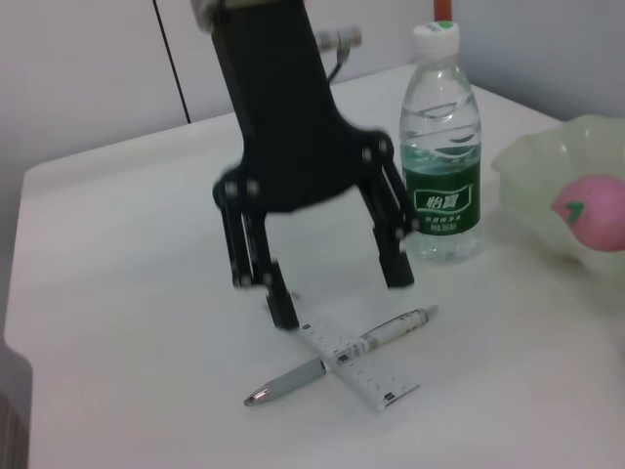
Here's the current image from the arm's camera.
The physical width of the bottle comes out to 5.8 cm.
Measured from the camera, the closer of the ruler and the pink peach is the ruler.
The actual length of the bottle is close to 18.2 cm.
